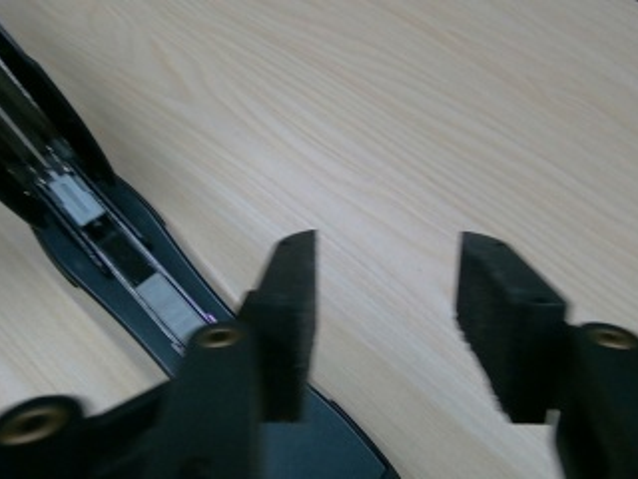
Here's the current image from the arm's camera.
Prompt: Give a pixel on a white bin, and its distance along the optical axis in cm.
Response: not in view

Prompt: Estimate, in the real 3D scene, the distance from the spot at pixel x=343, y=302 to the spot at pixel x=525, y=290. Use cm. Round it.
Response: 16 cm

